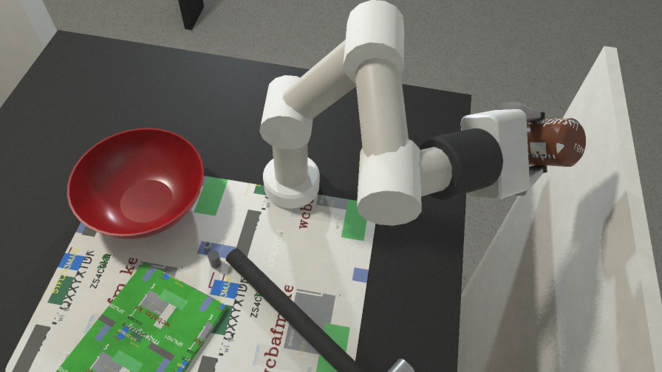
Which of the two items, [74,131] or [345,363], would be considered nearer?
[345,363]

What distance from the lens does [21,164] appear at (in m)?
0.876

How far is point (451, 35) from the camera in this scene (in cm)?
245.3

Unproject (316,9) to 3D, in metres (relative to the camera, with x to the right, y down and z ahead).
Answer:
(-0.068, -0.828, 2.526)

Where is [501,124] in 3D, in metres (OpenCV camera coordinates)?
(0.202, -0.073, 0.639)

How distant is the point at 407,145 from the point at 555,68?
6.717 feet

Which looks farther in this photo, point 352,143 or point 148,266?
point 352,143

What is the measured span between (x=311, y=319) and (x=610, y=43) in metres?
2.331

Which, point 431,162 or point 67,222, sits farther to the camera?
point 67,222

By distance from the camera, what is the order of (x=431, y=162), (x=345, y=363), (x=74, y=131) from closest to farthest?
(x=431, y=162), (x=345, y=363), (x=74, y=131)

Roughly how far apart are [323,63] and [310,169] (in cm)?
23.7

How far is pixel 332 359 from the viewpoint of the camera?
0.690 metres

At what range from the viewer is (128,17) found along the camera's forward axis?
8.039 feet

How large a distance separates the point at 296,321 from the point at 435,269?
222 mm

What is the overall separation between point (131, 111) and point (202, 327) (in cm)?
43.3

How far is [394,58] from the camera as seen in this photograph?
1.923 feet

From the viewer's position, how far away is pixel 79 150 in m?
0.897

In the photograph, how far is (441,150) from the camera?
607mm

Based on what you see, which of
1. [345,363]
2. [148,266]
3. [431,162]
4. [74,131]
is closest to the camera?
[431,162]

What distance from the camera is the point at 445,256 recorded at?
0.807 metres

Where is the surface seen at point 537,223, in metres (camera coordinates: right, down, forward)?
(0.409, 0.074, 1.064)

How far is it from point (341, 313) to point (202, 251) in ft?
0.741

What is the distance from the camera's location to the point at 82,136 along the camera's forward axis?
0.915 metres
